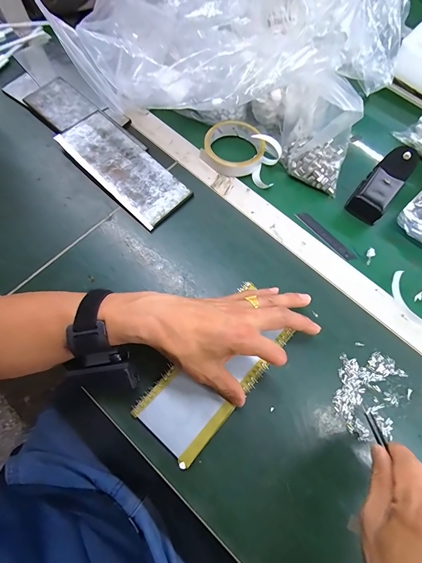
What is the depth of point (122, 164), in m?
0.414
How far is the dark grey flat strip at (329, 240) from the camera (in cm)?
41.1
